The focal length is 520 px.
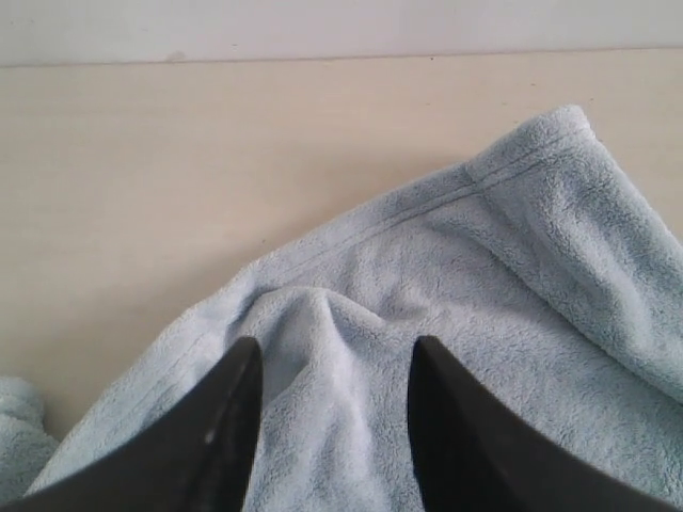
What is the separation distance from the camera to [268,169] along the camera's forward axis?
0.39 m

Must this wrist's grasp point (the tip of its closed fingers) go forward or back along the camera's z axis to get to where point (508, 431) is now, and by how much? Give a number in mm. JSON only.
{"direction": "back", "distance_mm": 41}

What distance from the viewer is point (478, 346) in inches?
11.91

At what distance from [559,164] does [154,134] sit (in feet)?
1.00

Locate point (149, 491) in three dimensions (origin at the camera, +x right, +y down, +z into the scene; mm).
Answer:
(-22, 30, 62)

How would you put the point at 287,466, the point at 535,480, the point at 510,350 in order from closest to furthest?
the point at 535,480, the point at 287,466, the point at 510,350

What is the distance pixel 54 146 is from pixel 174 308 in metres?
0.19

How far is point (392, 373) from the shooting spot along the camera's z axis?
0.30 meters

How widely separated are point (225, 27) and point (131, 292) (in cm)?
22.3

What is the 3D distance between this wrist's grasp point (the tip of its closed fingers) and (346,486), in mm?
185

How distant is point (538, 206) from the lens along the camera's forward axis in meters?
0.28

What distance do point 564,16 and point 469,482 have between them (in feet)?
1.29

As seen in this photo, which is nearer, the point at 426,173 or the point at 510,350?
the point at 510,350

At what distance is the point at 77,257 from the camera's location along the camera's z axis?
37.3 cm

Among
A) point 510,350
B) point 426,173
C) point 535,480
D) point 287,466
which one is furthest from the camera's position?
point 426,173

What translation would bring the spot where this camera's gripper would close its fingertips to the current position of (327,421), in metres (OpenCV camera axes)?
(-0.006, 0.066, 0.156)

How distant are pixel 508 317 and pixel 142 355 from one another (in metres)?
0.20

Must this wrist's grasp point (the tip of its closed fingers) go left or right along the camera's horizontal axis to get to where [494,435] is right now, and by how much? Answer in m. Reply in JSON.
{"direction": "right", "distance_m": 0.023}

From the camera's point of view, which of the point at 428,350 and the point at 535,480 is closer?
the point at 535,480

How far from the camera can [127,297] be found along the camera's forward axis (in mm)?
352

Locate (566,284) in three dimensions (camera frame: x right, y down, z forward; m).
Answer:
(0.124, 0.028, 0.290)

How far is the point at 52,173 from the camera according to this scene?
41.7cm

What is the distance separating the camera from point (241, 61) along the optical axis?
453 mm

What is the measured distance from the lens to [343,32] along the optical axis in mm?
419

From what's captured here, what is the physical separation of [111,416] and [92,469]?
0.729 ft

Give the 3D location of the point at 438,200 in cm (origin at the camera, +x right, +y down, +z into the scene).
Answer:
(6.4, -2.2, 34.2)

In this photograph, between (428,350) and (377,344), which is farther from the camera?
(377,344)
